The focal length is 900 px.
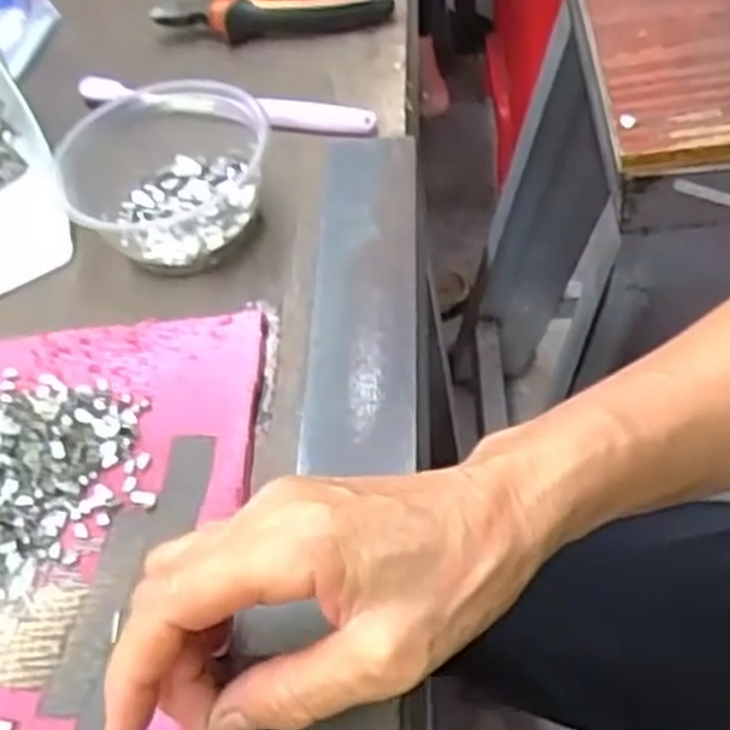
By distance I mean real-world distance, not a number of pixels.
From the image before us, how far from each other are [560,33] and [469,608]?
63.7cm

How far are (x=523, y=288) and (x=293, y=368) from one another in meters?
0.640

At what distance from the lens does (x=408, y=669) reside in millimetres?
258

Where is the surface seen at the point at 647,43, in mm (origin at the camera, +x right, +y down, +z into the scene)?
(181, -206, 565)

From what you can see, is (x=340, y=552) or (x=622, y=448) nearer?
(x=340, y=552)

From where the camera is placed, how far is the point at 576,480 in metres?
0.285

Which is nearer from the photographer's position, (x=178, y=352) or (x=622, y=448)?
(x=622, y=448)

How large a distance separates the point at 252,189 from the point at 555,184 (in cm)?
48.1

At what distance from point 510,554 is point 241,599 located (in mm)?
80

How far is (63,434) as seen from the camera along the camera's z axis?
38.2 cm

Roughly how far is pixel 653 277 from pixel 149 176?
1.055ft

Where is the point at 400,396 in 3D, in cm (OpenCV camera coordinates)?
(1.5, 1.4, 38.8)

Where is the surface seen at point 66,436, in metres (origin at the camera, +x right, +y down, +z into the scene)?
(-0.124, 0.030, 0.382)

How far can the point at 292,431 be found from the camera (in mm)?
390

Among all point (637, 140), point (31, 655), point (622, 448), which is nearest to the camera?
point (622, 448)

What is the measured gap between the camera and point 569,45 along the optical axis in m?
0.747

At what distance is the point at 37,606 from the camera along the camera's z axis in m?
0.348

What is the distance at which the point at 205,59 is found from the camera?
56.7cm

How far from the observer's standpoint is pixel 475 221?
56.64 inches

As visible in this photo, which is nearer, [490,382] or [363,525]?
[363,525]

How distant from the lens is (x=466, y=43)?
1.625 m

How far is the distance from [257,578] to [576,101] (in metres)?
0.654

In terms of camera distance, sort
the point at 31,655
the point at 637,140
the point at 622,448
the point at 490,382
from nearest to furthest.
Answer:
1. the point at 622,448
2. the point at 31,655
3. the point at 637,140
4. the point at 490,382
